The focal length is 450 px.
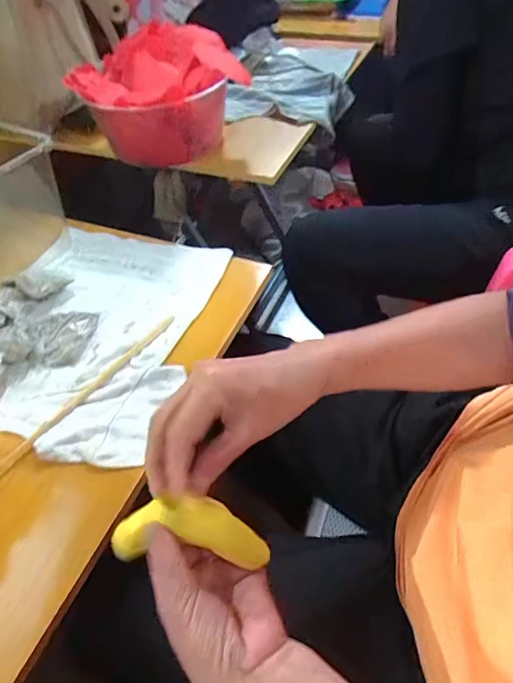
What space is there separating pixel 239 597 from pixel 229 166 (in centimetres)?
57.7

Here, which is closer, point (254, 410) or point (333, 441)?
point (254, 410)

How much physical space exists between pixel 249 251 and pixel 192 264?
0.945 metres

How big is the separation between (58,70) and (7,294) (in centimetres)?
43.9

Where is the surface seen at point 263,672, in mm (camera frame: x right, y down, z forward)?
(4, 200, 273)

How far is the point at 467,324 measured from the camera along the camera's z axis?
370mm

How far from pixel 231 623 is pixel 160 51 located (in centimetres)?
75.5

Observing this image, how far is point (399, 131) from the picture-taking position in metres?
0.876

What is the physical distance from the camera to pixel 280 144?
0.802m

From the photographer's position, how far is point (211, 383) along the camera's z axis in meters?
0.295

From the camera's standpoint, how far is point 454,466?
364 mm

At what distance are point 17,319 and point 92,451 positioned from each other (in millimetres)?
189

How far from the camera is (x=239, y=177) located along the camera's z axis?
679 mm

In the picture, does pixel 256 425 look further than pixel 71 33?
No

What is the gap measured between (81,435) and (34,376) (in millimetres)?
105

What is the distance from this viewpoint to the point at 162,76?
645 millimetres

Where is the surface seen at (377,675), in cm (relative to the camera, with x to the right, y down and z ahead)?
(10.2, 28.3, 38.3)

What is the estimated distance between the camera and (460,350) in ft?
1.218

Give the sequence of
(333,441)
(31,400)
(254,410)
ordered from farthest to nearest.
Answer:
(333,441), (31,400), (254,410)

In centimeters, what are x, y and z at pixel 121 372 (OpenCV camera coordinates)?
(-14.3, 3.3, 47.8)

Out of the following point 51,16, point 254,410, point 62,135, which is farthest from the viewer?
point 62,135

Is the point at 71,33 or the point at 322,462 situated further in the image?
the point at 71,33

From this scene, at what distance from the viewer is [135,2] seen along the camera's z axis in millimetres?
1164
